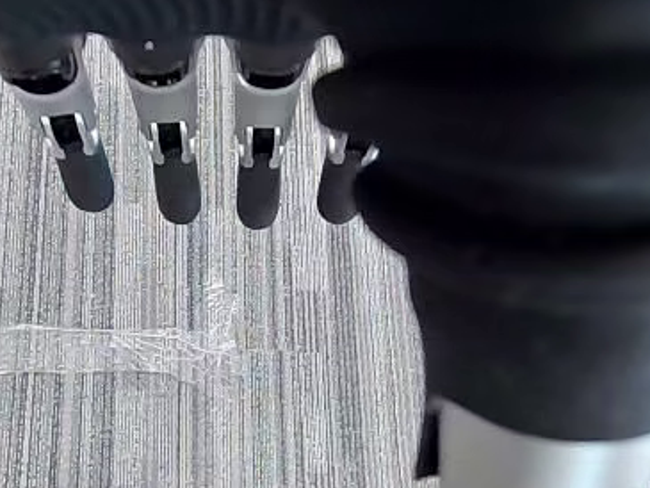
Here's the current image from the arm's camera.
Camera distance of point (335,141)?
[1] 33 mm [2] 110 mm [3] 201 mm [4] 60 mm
2
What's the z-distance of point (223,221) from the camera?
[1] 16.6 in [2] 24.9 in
2
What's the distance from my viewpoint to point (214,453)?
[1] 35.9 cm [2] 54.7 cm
2
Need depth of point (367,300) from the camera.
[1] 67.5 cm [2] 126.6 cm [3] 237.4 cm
1
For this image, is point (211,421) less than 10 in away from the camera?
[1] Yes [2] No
2
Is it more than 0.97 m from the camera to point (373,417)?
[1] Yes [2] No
2
